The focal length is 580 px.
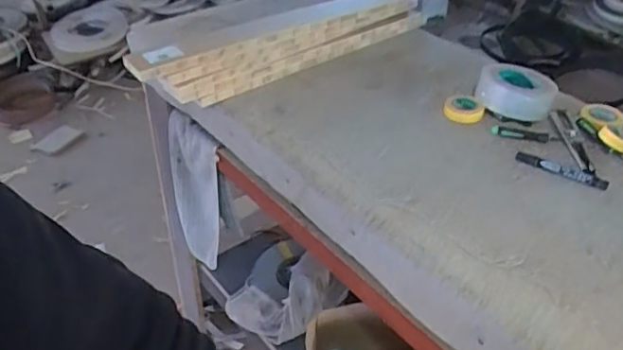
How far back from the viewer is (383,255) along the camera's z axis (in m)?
0.766

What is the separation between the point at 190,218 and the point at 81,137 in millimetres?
970

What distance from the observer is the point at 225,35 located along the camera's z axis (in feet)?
3.475

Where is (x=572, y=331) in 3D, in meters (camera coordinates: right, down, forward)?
(0.281, 0.169, 0.628)

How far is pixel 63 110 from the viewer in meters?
2.278

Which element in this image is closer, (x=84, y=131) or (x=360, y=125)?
(x=360, y=125)

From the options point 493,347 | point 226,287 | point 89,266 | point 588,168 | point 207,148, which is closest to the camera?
point 89,266

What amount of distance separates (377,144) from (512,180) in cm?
20.7

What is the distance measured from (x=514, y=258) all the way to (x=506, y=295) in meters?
0.059

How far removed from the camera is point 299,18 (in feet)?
3.504

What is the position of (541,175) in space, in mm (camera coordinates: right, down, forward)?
(334, 1, 845)

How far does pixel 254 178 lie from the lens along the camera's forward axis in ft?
3.441

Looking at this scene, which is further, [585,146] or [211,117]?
[211,117]

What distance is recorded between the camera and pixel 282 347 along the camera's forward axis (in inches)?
52.27

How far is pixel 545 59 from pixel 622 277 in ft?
7.396

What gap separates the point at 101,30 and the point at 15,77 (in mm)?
435

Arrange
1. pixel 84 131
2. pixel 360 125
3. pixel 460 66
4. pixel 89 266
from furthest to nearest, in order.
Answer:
pixel 84 131 > pixel 460 66 > pixel 360 125 > pixel 89 266

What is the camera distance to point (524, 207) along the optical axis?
2.600 ft

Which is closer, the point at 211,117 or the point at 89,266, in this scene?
the point at 89,266

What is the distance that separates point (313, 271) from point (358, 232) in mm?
612

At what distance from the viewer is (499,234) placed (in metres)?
0.745

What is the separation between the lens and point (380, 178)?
0.831 m

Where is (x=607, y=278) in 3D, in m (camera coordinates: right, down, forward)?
(0.348, 0.122, 0.683)
